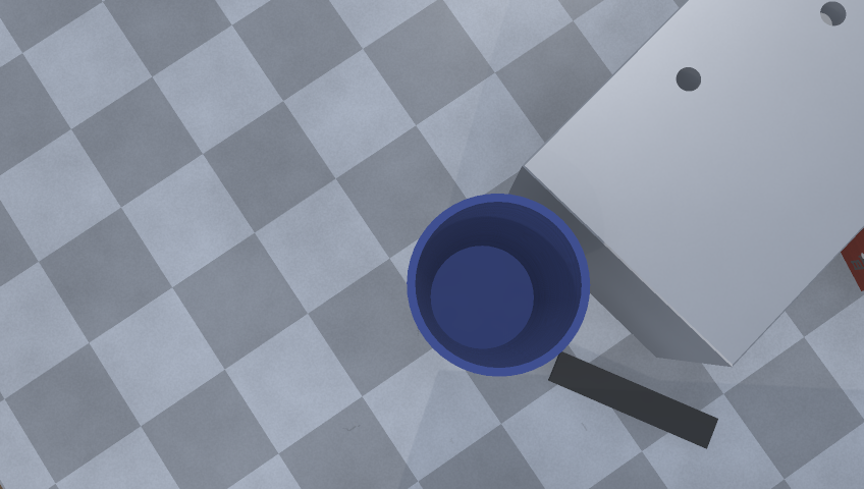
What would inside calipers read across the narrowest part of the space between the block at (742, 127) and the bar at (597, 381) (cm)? 1.2
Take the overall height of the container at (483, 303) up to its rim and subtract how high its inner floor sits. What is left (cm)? 8.4
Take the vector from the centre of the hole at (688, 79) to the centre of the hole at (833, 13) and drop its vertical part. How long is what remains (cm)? 4.7
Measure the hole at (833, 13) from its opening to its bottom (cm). 0.8
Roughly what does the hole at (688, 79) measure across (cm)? 0.7
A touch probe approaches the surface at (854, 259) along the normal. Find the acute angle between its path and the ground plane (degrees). 0
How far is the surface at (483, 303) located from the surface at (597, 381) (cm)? 5.2
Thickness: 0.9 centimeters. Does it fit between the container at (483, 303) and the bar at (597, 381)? Yep.
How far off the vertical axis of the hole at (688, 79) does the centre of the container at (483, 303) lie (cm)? 8.3
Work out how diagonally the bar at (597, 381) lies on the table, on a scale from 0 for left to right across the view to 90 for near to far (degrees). 23
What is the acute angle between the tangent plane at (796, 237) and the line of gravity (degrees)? 90
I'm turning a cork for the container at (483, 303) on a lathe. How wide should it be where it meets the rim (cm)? 4.5
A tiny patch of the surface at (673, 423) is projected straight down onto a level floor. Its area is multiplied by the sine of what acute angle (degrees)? 90
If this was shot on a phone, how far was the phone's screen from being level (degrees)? 6
